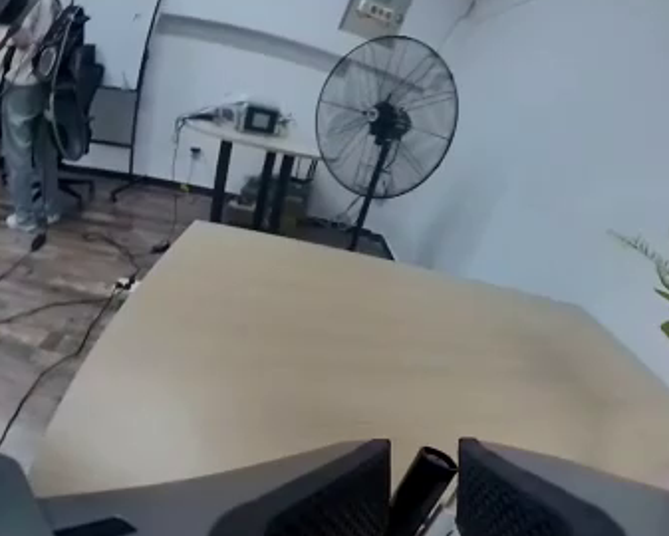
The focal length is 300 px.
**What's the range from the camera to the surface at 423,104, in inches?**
Its depth is about 49.1 in.

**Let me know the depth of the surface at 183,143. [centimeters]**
It's 248.8 cm away.

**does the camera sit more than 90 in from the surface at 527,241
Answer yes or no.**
no

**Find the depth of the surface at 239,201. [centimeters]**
The surface at 239,201 sits about 244.1 cm away.

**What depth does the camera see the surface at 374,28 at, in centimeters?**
Roughly 202.6 cm from the viewpoint.

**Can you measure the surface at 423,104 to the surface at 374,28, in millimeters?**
Around 1362 mm.

